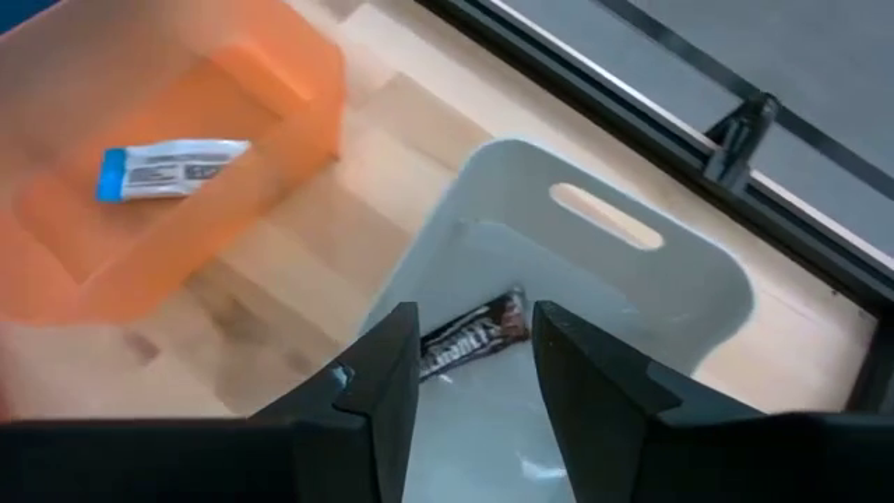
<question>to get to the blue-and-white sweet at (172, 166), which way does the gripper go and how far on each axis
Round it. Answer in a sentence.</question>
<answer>From the current fingertip position, the blue-and-white sweet at (172, 166) is reached by moving 16 cm left, 1 cm up and 15 cm forward.</answer>
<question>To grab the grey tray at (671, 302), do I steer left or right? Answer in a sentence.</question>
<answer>With respect to the fingers, the grey tray at (671, 302) is located on the right.</answer>
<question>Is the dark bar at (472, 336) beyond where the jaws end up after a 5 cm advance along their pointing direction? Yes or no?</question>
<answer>Yes.</answer>
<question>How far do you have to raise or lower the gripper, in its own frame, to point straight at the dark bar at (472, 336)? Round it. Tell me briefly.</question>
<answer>It's 7 cm down in the gripper's frame.</answer>
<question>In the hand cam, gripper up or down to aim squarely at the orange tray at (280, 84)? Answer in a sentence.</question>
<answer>Aiming the end effector at the orange tray at (280, 84) requires, in the camera image, a move up.</answer>
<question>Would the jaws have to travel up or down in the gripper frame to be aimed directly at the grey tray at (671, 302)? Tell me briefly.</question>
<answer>Move the gripper down.</answer>
